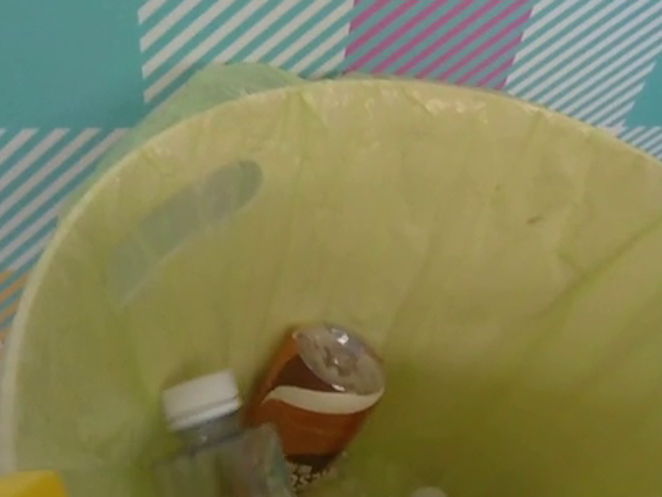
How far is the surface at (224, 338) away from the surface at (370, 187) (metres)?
About 0.102 m
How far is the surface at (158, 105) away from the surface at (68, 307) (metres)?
About 0.134 m
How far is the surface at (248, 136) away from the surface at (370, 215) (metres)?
About 0.083 m
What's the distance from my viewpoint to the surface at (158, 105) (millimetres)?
About 294 mm
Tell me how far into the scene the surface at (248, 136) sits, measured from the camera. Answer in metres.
About 0.253 m
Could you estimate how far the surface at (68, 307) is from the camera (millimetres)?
About 188 mm
